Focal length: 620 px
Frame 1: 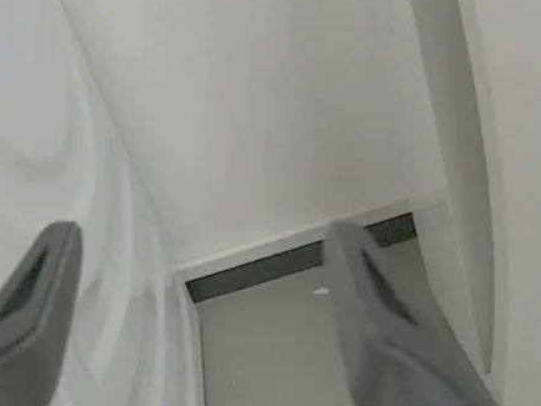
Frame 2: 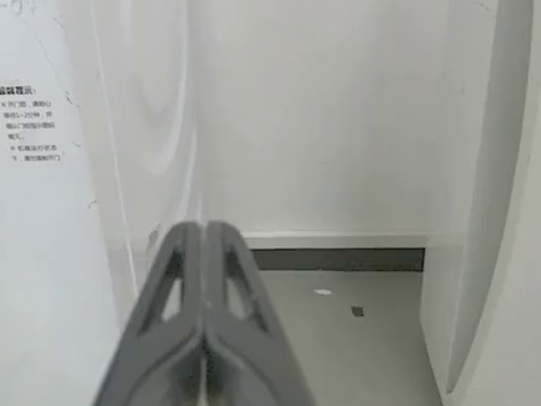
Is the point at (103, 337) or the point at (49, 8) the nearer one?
The point at (49, 8).
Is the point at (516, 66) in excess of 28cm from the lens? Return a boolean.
True
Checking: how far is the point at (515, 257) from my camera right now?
56.7cm.
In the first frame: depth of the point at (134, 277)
61.0cm.
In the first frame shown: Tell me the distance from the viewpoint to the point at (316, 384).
73.6cm.
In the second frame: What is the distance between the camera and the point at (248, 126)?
89.5cm.
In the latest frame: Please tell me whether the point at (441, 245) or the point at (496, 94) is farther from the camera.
The point at (441, 245).
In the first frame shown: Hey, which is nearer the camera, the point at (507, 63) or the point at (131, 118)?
The point at (507, 63).
